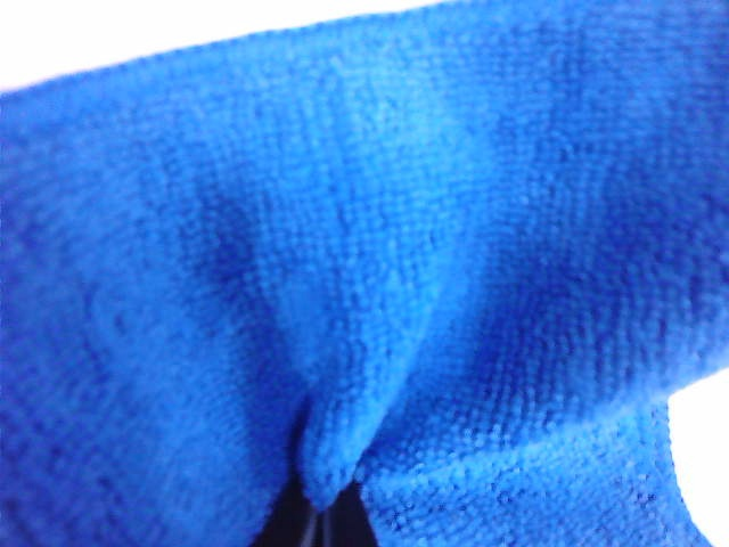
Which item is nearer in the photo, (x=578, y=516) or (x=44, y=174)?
(x=44, y=174)

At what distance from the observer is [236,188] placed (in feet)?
0.323

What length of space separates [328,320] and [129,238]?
0.040 metres

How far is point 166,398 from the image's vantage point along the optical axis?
97 mm

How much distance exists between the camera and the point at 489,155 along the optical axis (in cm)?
10.0

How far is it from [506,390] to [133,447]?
0.071 metres

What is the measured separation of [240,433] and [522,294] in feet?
0.203

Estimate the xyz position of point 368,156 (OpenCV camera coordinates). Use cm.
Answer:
(0.0, -2.1, 9.6)

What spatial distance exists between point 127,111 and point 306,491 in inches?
2.93

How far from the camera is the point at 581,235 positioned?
0.331 ft

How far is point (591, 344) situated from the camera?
3.92 inches

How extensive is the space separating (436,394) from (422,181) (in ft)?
0.142

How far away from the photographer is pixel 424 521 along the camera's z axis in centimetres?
10.9

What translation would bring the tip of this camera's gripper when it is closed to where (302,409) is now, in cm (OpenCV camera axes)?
(-0.4, -1.1, 0.4)

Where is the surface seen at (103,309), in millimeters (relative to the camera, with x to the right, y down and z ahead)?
(-49, 7, 95)

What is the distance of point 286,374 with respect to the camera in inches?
4.00

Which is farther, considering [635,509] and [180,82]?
[635,509]

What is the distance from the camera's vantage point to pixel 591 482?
0.388ft

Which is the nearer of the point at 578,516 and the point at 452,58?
the point at 452,58

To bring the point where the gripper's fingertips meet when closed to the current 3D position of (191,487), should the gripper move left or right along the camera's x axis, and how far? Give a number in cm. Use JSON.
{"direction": "left", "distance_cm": 2.4}

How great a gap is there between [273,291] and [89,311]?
0.107 ft

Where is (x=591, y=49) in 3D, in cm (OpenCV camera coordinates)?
(4.0, -4.1, 9.5)

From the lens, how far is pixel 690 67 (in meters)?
0.095

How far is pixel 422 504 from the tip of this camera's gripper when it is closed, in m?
0.027
